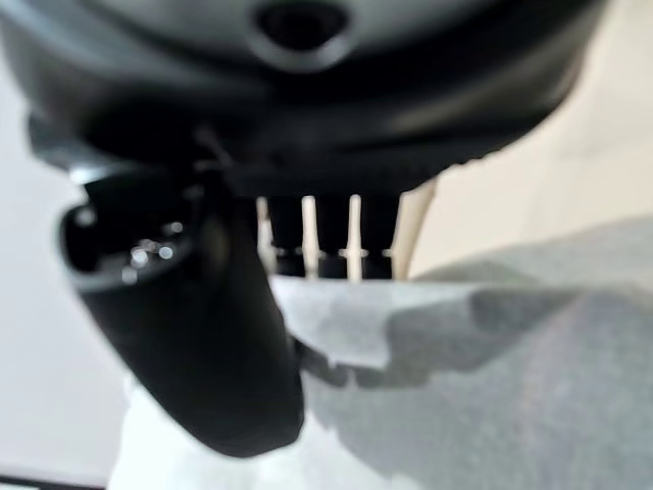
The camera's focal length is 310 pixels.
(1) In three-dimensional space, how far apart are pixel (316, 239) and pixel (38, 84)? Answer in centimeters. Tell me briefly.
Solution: Around 10.0 cm.
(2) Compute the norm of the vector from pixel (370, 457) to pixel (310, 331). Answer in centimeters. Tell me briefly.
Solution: 4.3 cm or so.
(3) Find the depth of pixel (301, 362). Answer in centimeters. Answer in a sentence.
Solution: It's roughly 10.1 cm from the lens.
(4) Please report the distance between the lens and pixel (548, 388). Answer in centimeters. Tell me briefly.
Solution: Estimated at 8.9 cm.
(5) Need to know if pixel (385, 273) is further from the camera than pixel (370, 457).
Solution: Yes.
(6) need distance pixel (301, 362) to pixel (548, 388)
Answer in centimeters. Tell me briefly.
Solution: Just about 7.4 cm.
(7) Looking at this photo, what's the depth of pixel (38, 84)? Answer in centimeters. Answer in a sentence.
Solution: The depth is 4.7 cm.
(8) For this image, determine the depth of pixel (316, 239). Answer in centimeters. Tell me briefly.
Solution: 13.6 cm or so.
